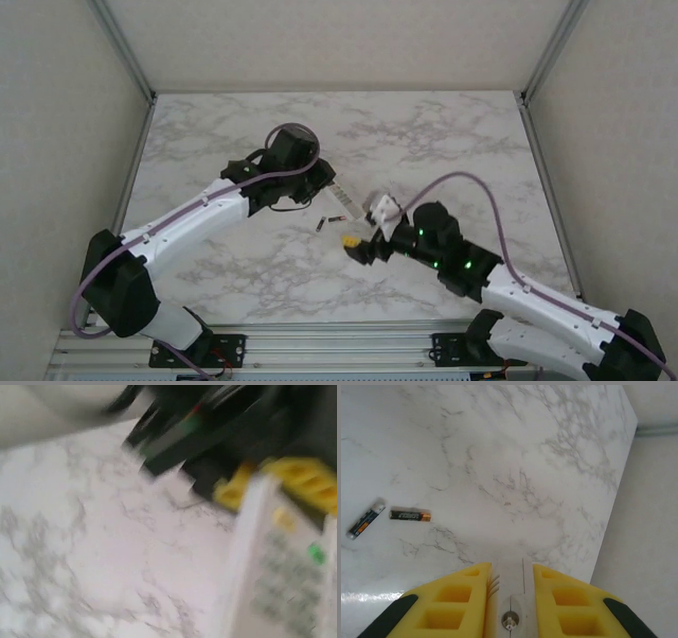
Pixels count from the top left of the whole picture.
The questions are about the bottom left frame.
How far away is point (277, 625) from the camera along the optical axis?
0.119 meters

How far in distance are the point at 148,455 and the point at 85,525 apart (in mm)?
320

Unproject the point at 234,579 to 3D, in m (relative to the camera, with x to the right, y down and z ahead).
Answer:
(0.023, 0.024, 0.119)

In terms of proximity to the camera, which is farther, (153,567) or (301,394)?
(153,567)

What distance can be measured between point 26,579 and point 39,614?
2.14 inches

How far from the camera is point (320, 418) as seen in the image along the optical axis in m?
0.131

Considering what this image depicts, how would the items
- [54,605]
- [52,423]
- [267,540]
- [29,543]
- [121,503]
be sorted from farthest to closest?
[52,423]
[121,503]
[29,543]
[54,605]
[267,540]

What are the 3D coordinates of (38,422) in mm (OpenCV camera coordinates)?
(-244, -166, 674)

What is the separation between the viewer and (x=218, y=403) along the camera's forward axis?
127 millimetres

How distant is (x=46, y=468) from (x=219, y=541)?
0.310m

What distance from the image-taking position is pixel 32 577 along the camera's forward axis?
15.45 inches

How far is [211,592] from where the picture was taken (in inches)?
14.53

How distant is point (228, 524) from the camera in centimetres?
45.6

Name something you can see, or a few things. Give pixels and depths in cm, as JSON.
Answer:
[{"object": "pale grey slab-shaped remote control", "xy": [273, 628], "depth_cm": 11.8}]

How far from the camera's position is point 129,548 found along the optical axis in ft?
1.388

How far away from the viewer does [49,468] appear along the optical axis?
56.7 centimetres

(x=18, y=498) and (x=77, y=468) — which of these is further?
(x=77, y=468)

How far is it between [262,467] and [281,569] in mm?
42
